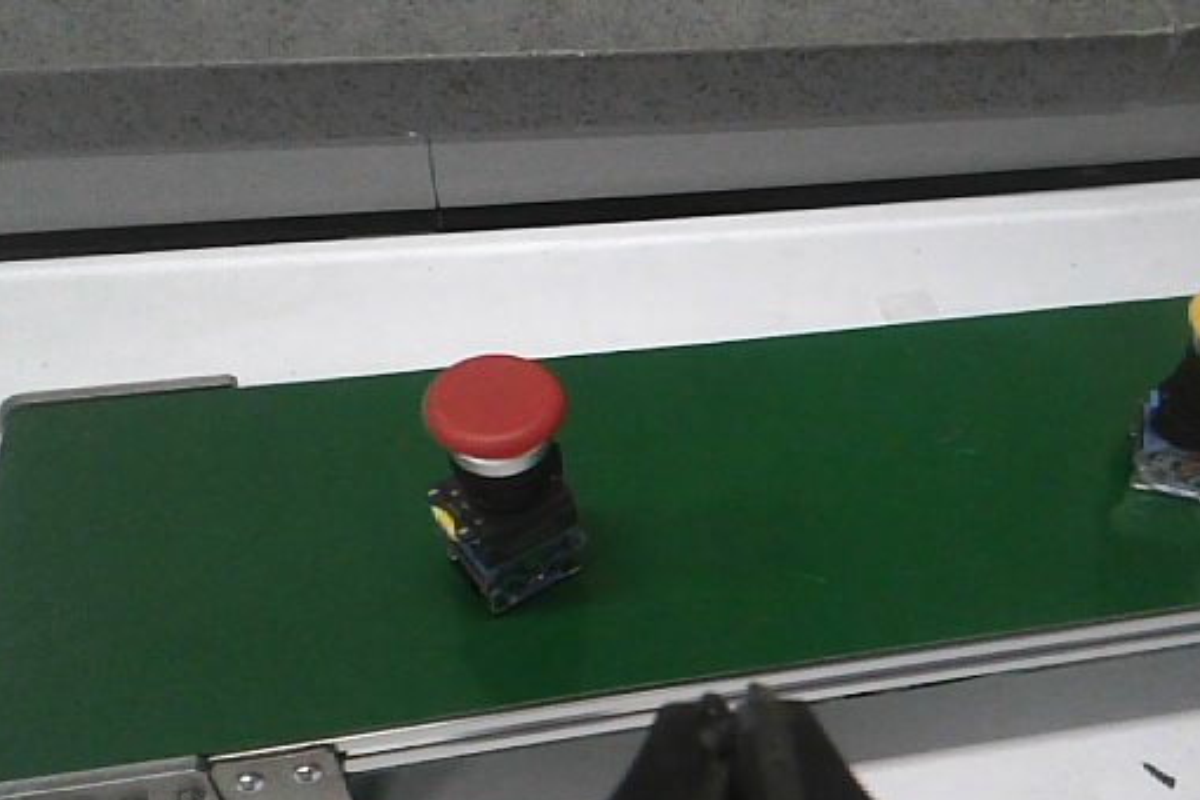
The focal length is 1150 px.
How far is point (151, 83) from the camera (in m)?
0.49
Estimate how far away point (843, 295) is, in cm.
57.5
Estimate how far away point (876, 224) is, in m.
0.61
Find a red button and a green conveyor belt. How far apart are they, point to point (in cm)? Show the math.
Red button: pixel (497, 405), depth: about 31.1 cm
Green conveyor belt: pixel (215, 575), depth: about 35.9 cm
Gap in the image plane: about 10.8 cm
Depth gap = 35.9 - 31.1 = 4.8 cm
Distance = sqrt(gap in the image plane^2 + depth gap^2) = sqrt(10.8^2 + 4.8^2) = 11.8 cm
